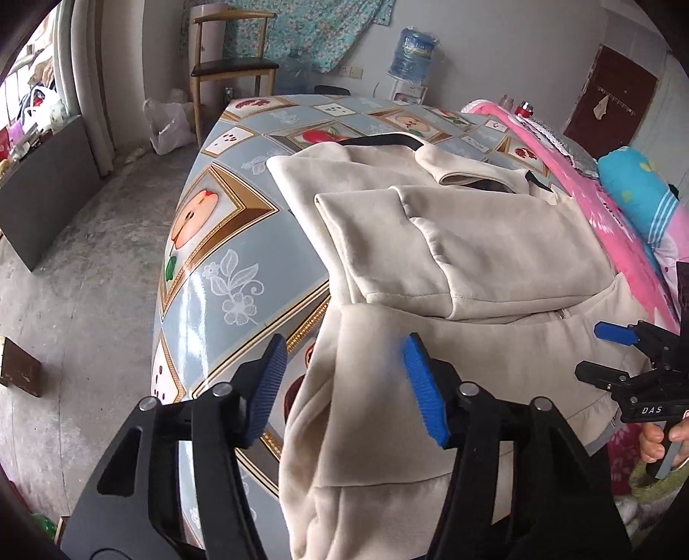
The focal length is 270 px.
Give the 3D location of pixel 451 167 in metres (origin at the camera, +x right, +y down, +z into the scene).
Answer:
(0.123, -0.125, 0.276)

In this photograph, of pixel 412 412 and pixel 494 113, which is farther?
pixel 494 113

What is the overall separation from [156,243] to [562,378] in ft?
3.318

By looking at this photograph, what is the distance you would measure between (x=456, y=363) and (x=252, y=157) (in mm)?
276

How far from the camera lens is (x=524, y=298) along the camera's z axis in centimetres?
18.0

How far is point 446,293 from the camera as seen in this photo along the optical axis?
16.5 centimetres

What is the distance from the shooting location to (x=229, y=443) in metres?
0.054

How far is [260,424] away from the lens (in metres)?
0.074

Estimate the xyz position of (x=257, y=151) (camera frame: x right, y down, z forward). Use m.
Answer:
(-0.103, -0.141, 0.269)

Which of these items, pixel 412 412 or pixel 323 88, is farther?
pixel 323 88

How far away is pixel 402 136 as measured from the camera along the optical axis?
296mm

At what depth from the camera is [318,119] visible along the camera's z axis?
35.9 centimetres

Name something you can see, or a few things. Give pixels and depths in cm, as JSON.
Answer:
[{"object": "tabletop", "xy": [224, 241], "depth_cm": 18.5}]

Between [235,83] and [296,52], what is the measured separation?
1.514 feet

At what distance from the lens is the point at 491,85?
1613 millimetres

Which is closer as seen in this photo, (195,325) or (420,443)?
(420,443)

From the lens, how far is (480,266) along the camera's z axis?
0.649 feet

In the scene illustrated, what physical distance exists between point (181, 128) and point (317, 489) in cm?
149.1
